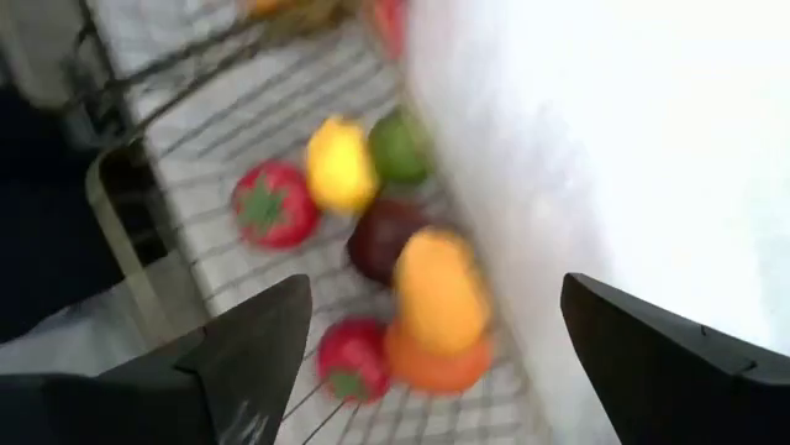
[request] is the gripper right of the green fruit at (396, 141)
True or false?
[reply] true
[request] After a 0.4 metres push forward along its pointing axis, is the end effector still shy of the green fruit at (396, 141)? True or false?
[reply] false
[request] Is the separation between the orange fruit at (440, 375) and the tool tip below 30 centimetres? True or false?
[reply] true
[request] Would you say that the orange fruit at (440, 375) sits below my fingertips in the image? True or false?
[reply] true
